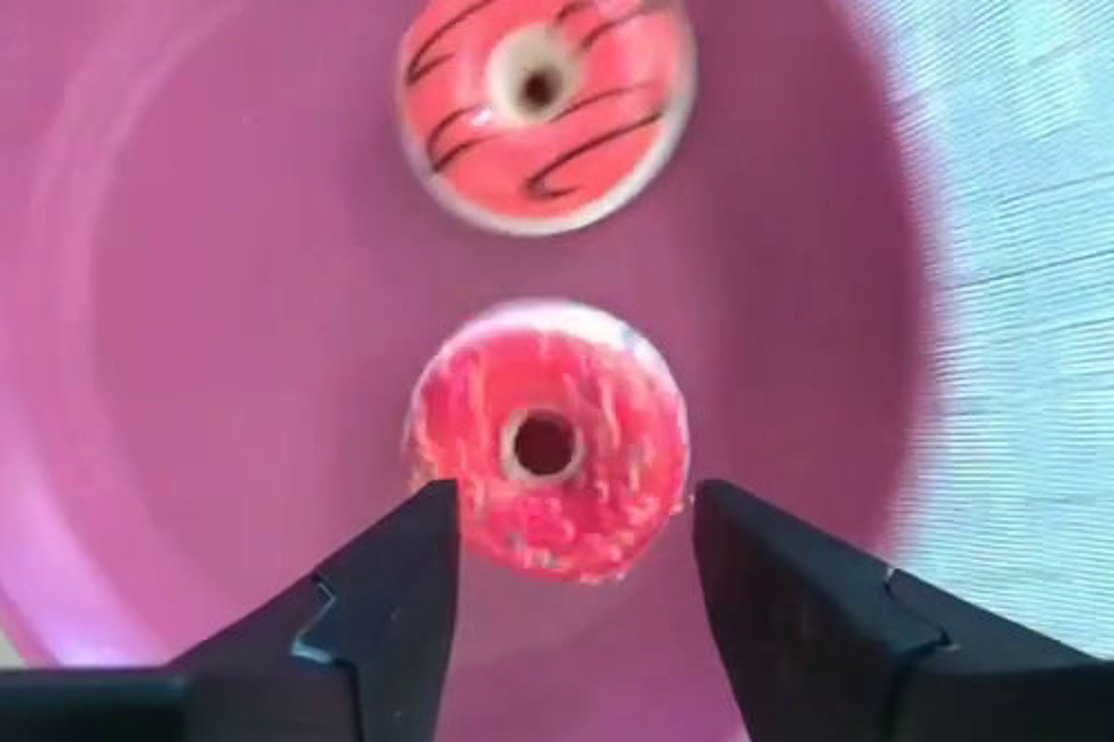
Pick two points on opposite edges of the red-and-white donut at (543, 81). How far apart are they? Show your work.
Actual size ≈ 4.6 cm
Opposite edges: (401, 117), (685, 117)
Apparent size = 685 − 401 = 284 px
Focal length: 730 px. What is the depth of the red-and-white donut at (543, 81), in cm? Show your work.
Depth = focal length × actual size / apparent size = 730 × 4.6 / 284 = 11.8 cm
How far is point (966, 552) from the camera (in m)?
0.13
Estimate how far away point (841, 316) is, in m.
0.11
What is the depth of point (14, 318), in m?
0.16
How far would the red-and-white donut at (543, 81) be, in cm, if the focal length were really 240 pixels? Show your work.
Depth = focal length × actual size / apparent size = 240 × 4.6 / 284 = 3.9 cm
